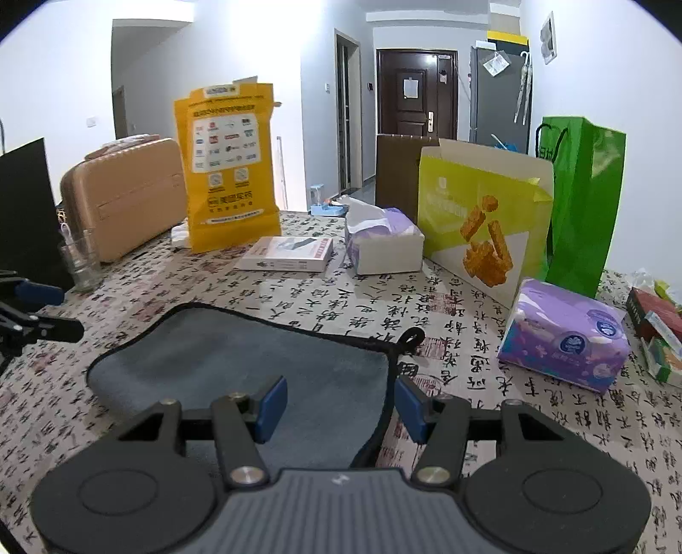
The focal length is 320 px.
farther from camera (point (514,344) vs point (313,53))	point (313,53)
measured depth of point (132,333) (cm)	35.6
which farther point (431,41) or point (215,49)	point (431,41)
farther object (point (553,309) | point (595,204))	point (595,204)
